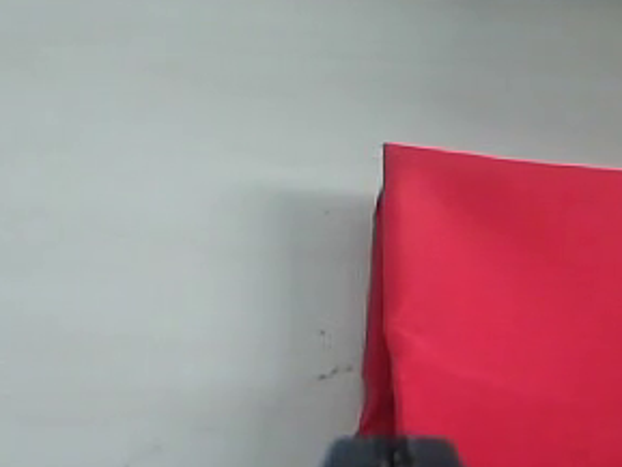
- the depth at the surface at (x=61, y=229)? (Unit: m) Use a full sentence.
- The estimated depth of the surface at (x=61, y=229) from the camera is 0.450 m.
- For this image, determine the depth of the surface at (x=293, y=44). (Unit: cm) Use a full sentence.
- The surface at (x=293, y=44) appears at a camera distance of 59.2 cm.
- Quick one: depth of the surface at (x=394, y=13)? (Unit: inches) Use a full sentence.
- In camera coordinates, the surface at (x=394, y=13) has a depth of 24.7 in.
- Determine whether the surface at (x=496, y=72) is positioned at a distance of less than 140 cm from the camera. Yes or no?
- yes
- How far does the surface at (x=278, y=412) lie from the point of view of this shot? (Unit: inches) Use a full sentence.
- The distance from the camera to the surface at (x=278, y=412) is 14.4 in.
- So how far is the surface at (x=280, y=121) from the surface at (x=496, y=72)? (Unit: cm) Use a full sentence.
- The Euclidean distance from the surface at (x=280, y=121) to the surface at (x=496, y=72) measures 12.8 cm.
